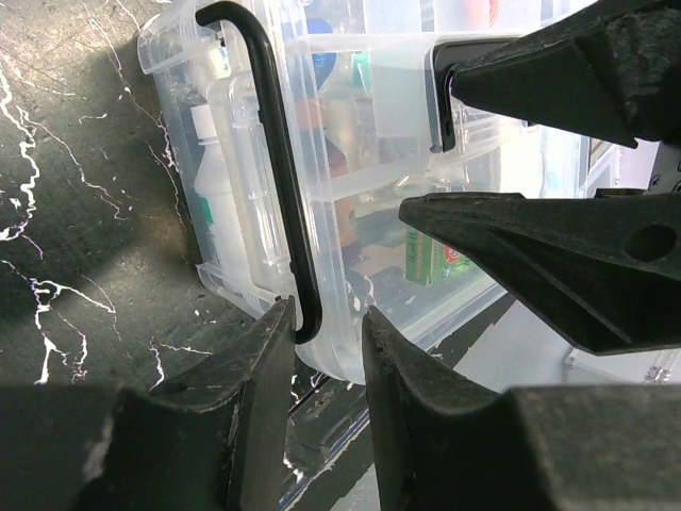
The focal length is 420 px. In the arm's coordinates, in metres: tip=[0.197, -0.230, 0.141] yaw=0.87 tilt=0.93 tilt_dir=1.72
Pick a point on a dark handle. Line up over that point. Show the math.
Dark handle: at (275, 103)
Where the gripper would land: (327, 311)
Gap right in the picture ≈ -0.024 m
Gap up in the picture ≈ 0.069 m
Picture right, in the arm's axes = (cos(yaw), sin(yaw)) = (cos(0.87), sin(0.87)) = (0.645, 0.764)
Picture up, in the arm's axes = (-sin(yaw), cos(yaw)) = (-0.764, 0.645)
Move = gap right * picture right + gap up * picture up = -0.024 * (0.645, 0.764) + 0.069 * (-0.764, 0.645) = (-0.068, 0.026) m
Target = tip + move = (0.197, -0.230) + (-0.068, 0.026) = (0.129, -0.204) m
Distance to move = sqrt((-0.068)^2 + 0.026^2) = 0.073 m
Lined up before moving (within 0.02 m)? 0.073 >= 0.02, so no
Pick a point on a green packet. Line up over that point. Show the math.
Green packet: at (433, 263)
Where the gripper would land: (327, 311)
Gap right in the picture ≈ 0.060 m
Gap up in the picture ≈ 0.009 m
Picture right, in the arm's axes = (cos(yaw), sin(yaw)) = (cos(0.87), sin(0.87)) = (0.645, 0.764)
Picture up, in the arm's axes = (-sin(yaw), cos(yaw)) = (-0.764, 0.645)
Move = gap right * picture right + gap up * picture up = 0.060 * (0.645, 0.764) + 0.009 * (-0.764, 0.645) = (0.032, 0.052) m
Target = tip + move = (0.197, -0.230) + (0.032, 0.052) = (0.229, -0.178) m
Distance to move = sqrt(0.032^2 + 0.052^2) = 0.061 m
Lined up before moving (within 0.02 m)? 0.061 >= 0.02, so no
